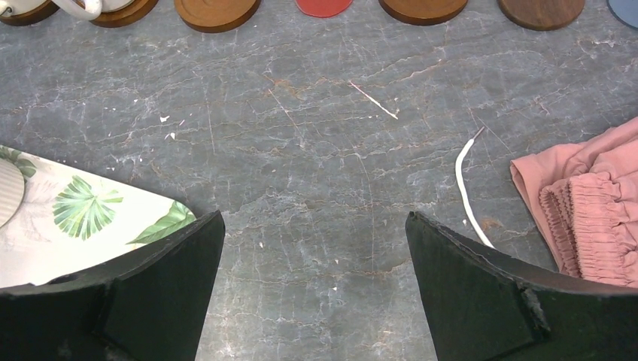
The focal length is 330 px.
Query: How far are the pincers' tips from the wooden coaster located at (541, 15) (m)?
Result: Approximately 0.380 m.
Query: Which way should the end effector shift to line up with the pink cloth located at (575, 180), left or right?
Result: Right, as far as I can tell.
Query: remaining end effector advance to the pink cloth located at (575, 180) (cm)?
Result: Looks like 8.0 cm.
